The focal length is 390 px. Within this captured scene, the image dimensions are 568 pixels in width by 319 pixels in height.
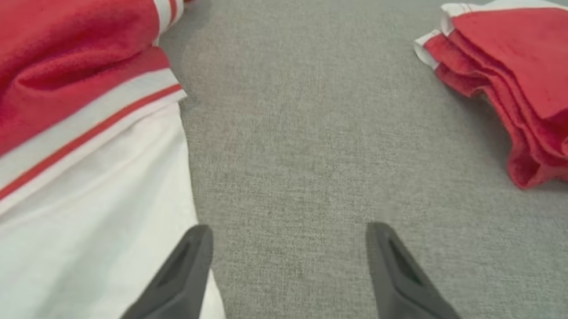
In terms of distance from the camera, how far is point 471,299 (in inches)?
6.36

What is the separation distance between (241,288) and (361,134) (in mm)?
114

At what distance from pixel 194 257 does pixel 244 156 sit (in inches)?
4.15

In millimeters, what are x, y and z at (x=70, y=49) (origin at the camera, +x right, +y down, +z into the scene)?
(-89, -46, 163)

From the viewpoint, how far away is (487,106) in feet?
0.861

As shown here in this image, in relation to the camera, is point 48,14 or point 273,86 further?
point 273,86

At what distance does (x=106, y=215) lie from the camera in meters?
0.143

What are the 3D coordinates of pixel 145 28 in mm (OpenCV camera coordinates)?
(-65, -61, 186)

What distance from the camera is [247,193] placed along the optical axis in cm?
18.0

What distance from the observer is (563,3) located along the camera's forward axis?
0.674 metres

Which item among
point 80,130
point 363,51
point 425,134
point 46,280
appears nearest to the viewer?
point 46,280

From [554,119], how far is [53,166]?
23.2 cm

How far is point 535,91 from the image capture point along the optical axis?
0.691ft

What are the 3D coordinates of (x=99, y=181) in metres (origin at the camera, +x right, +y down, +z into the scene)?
(-0.075, 0.009, 0.155)

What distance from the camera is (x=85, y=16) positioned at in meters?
0.164

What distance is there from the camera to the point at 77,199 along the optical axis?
0.146m

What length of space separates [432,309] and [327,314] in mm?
77

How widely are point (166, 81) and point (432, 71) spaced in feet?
0.609

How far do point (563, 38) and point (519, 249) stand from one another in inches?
6.33

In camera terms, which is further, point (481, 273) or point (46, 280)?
point (481, 273)

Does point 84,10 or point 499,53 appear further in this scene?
point 499,53

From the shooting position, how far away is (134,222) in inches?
5.97

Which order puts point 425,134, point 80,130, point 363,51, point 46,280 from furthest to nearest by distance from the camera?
point 363,51 → point 425,134 → point 80,130 → point 46,280
